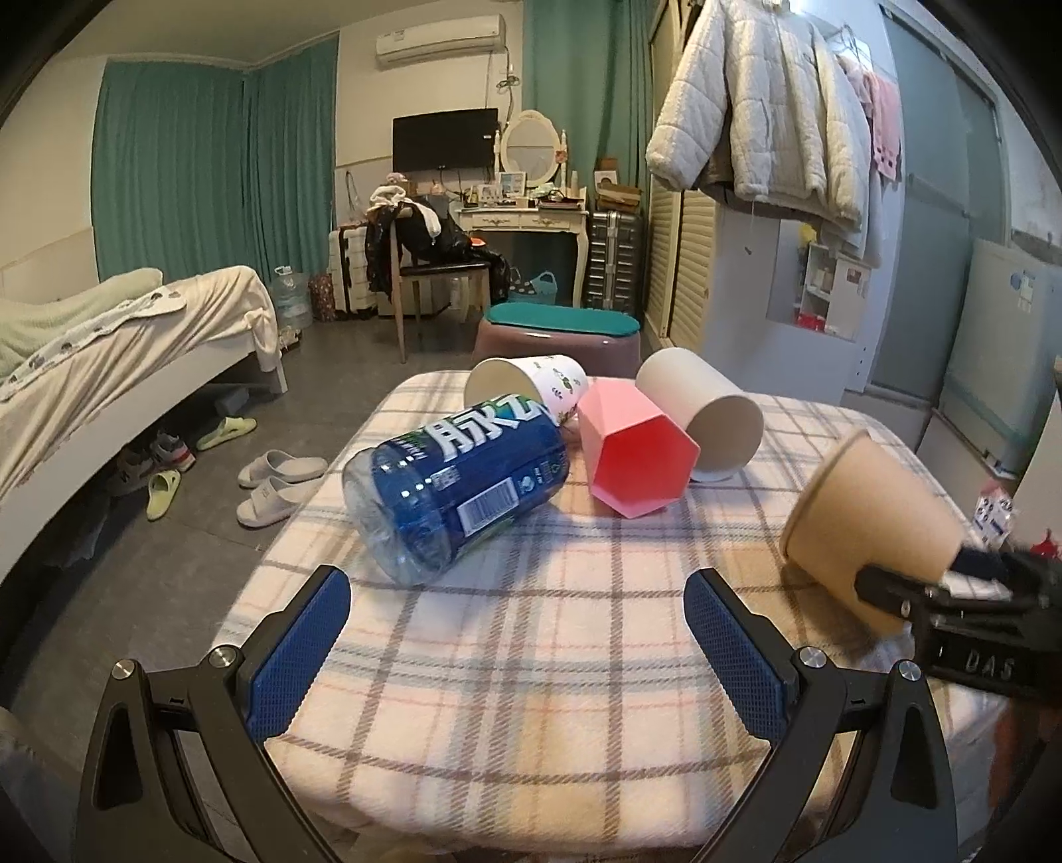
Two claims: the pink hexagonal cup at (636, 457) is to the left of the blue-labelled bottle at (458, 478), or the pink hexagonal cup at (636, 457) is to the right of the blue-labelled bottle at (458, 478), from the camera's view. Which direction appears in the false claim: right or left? Left
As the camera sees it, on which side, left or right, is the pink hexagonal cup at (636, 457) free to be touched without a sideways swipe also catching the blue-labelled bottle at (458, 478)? Right
